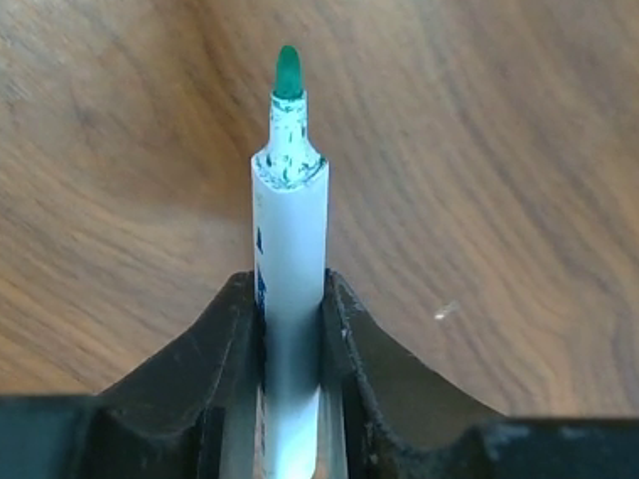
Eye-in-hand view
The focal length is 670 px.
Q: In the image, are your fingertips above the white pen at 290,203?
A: no
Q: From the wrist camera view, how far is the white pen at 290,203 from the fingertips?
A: approx. 4.2 centimetres
